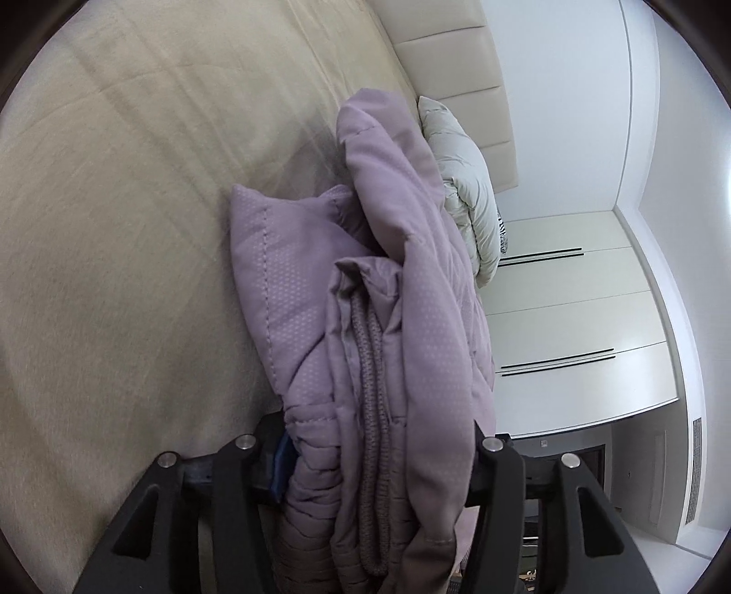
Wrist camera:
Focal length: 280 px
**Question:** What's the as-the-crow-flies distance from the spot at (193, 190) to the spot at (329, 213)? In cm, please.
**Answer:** 6.3 cm

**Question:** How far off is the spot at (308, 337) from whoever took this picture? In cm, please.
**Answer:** 9.3 cm

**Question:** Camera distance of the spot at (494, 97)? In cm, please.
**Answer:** 120.6 cm

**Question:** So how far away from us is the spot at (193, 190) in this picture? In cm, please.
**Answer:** 7.9 cm

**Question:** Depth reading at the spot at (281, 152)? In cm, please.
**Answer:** 12.7 cm

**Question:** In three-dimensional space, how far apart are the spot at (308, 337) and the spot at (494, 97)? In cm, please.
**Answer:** 193.9 cm

